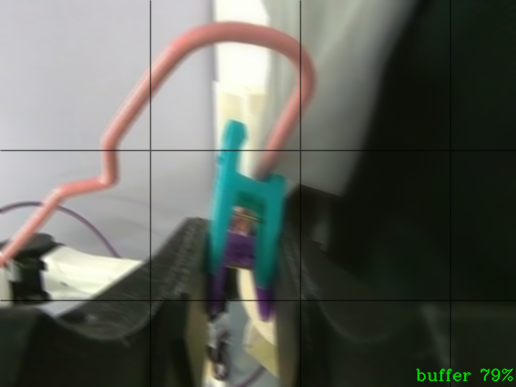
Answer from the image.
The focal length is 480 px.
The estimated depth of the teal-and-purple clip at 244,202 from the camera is 13.2cm.
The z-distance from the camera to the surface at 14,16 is 74.2cm.
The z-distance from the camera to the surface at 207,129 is 90.5cm.
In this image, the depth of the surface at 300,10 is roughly 17.9cm.
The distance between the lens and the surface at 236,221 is 13.3cm.
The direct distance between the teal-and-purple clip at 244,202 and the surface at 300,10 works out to 8.9cm.
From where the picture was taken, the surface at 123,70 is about 82.1cm away.
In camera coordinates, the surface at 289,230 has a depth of 12.0cm.
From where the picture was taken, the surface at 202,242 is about 11.6cm away.
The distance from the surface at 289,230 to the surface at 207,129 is 80.3cm.
